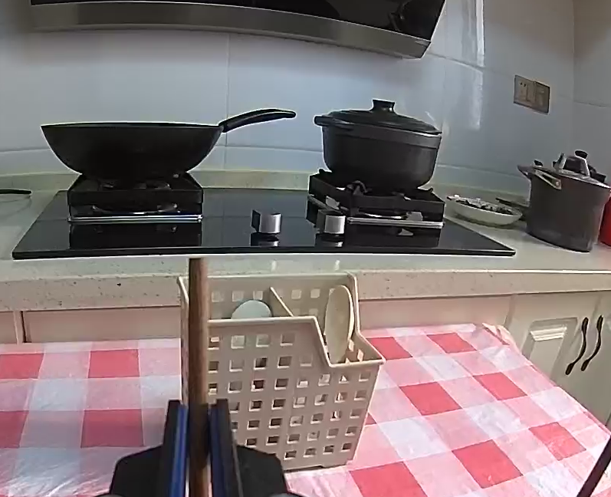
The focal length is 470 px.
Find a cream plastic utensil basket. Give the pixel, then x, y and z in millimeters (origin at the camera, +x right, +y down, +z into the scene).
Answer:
(292, 393), at (-7, 104, 332)

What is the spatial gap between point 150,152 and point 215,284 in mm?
381

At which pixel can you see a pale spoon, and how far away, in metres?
(340,317), 0.400 metres

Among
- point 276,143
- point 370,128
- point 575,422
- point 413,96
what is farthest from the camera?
point 413,96

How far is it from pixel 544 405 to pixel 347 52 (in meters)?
0.93

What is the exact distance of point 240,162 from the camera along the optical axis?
3.663 ft

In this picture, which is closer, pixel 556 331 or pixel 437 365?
pixel 437 365

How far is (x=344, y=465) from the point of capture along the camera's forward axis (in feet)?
1.25

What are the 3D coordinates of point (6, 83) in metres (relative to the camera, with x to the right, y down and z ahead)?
(-0.639, -0.394, 0.859)

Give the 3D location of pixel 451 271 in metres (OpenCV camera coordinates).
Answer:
(0.210, 0.029, 0.652)

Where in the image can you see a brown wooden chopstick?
[198, 333]

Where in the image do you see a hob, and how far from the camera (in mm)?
[261, 233], 695 mm

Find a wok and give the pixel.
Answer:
(133, 149)

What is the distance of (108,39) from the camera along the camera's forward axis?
919mm

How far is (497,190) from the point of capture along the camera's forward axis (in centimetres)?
142.5

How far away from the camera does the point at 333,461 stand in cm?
37.2

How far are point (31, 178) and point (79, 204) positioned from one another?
1.292ft

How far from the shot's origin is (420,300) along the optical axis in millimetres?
660

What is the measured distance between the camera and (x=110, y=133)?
0.62 m

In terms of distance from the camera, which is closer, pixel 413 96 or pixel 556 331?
pixel 556 331

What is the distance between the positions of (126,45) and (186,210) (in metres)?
0.49

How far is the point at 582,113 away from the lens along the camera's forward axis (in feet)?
4.67

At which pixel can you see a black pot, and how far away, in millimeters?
(376, 149), 816 millimeters
